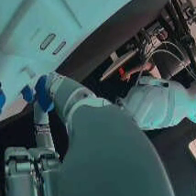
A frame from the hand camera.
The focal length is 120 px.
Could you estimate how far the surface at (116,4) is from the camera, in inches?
about 8.0 inches
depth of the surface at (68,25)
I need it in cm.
about 15.5 centimeters
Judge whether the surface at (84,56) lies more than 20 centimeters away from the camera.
yes
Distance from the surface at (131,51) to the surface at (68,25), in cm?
about 148.7 centimeters
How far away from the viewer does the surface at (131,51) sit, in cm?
about 151.9 centimeters
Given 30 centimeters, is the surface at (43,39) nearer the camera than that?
yes
